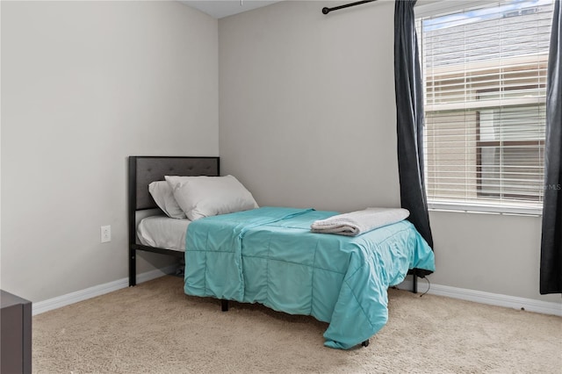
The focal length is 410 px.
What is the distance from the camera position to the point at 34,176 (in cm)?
254

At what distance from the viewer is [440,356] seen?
6.51ft

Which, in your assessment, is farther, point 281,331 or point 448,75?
point 448,75

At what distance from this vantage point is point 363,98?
3115mm

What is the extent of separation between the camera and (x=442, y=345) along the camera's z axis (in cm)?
211

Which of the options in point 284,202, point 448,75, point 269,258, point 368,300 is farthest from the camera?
point 284,202

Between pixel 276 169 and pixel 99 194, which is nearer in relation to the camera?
pixel 99 194

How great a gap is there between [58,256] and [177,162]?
3.83 feet

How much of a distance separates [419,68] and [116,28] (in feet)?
7.21

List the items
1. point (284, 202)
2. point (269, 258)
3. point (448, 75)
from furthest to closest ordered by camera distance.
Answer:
1. point (284, 202)
2. point (448, 75)
3. point (269, 258)

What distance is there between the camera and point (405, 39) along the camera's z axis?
2.83m

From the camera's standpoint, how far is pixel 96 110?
2.88 meters

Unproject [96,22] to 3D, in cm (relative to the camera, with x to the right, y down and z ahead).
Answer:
(-129, -115, 287)

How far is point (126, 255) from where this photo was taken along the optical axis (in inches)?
124

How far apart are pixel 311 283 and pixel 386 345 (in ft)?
1.61

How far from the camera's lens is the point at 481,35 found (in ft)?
8.98

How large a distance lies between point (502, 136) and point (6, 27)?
10.3ft

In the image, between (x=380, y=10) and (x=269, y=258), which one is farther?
(x=380, y=10)

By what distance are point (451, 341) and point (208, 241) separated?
150 cm

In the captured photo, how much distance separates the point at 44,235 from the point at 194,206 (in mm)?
955

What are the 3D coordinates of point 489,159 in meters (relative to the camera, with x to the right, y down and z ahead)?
(1.40, -0.19, 2.75)

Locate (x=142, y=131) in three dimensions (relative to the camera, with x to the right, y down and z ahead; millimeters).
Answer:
(-1086, -438, 3223)

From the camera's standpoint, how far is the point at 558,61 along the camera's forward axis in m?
2.38
